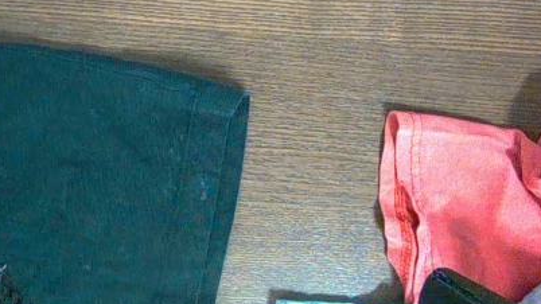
my fingertips and the black cloth at (38, 158), less than 90 mm apart? Yes or no? -> no
